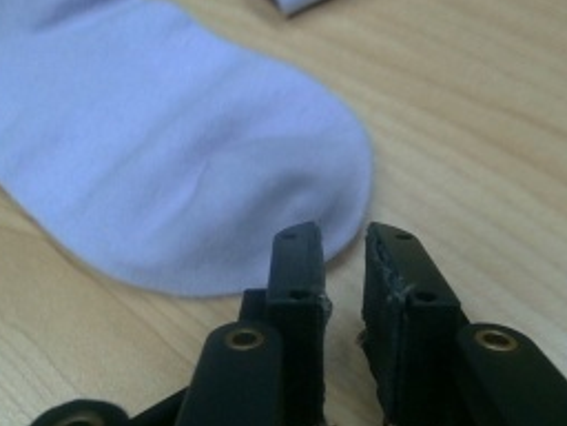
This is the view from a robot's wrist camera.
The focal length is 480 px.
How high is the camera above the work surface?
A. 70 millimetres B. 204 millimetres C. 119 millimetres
C. 119 millimetres
